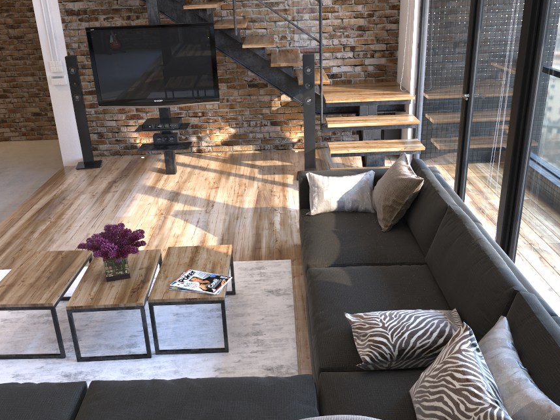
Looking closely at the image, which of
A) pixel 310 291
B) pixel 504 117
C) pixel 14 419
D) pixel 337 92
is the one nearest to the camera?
pixel 14 419

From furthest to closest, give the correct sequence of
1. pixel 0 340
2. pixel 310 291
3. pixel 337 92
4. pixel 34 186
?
1. pixel 34 186
2. pixel 337 92
3. pixel 0 340
4. pixel 310 291

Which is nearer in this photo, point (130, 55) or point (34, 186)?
point (130, 55)

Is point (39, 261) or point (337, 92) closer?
point (39, 261)

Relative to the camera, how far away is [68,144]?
6.88 meters

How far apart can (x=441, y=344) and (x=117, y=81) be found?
14.4 feet

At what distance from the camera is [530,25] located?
324 cm

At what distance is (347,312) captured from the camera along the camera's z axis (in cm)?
279

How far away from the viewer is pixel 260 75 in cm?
615

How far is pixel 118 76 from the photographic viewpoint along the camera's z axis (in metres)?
5.67

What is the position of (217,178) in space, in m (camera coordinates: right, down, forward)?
(-0.64, -0.32, 5.99)

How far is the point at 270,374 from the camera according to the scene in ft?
9.69

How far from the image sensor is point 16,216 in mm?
5461

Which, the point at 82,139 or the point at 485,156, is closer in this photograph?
the point at 485,156

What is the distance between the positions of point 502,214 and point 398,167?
711 mm

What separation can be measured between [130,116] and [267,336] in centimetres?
426

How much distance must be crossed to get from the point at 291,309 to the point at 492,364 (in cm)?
168

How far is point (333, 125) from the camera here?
565 cm

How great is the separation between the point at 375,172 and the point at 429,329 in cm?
188

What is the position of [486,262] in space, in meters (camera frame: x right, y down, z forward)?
(0.92, 0.24, 2.61)

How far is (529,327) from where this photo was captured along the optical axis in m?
2.12

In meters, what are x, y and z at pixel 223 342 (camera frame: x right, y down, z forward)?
(-0.32, 0.74, 3.24)

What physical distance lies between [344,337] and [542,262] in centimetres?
136
